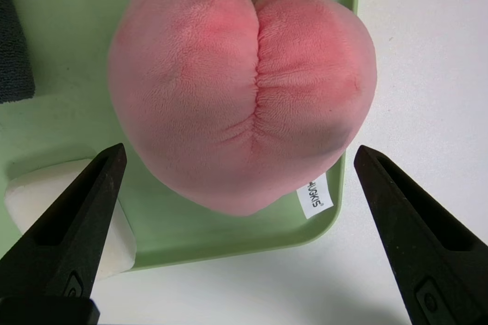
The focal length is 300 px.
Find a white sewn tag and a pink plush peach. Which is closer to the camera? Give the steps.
White sewn tag: at (315, 202), depth: about 23.3 cm
Pink plush peach: at (238, 102), depth: about 11.4 cm
Depths: 11.4 < 23.3
Closer to the camera: pink plush peach
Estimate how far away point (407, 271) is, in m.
0.09
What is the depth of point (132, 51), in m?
0.11
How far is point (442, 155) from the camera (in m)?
0.23
